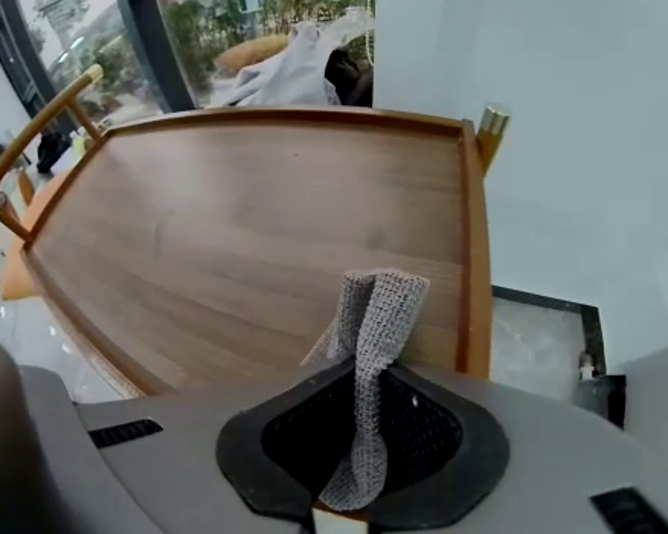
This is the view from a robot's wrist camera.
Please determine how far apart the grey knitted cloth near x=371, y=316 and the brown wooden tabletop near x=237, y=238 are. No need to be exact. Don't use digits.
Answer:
Five inches.
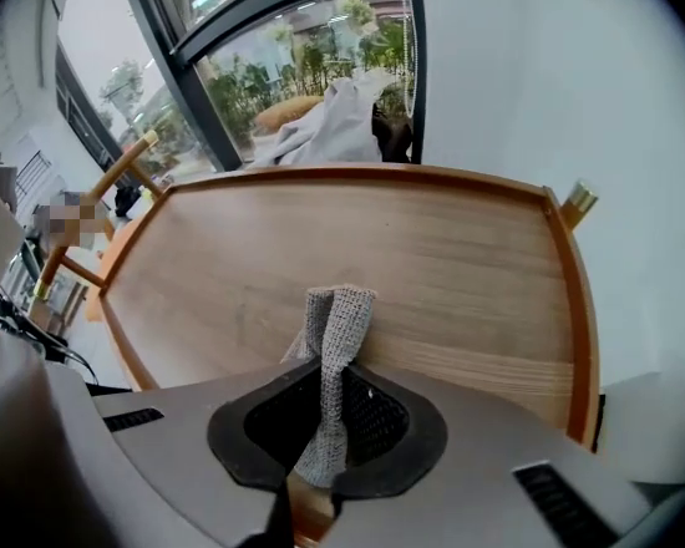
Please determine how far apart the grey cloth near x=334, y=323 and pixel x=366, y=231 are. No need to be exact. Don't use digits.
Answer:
Three inches.
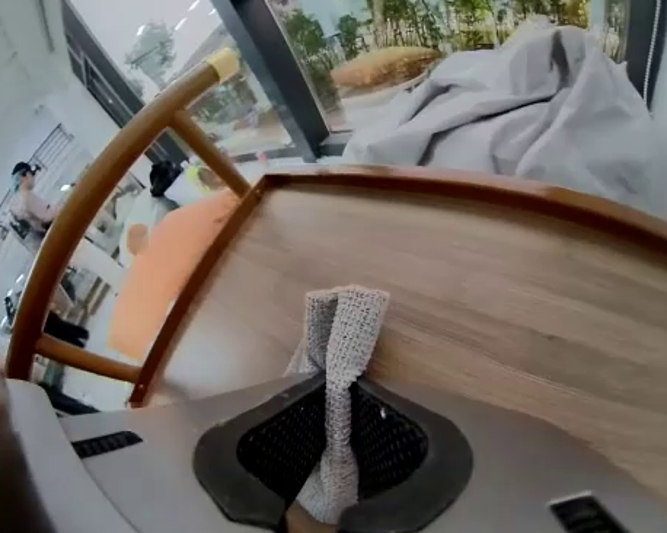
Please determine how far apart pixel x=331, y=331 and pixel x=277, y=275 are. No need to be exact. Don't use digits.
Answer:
Three inches.
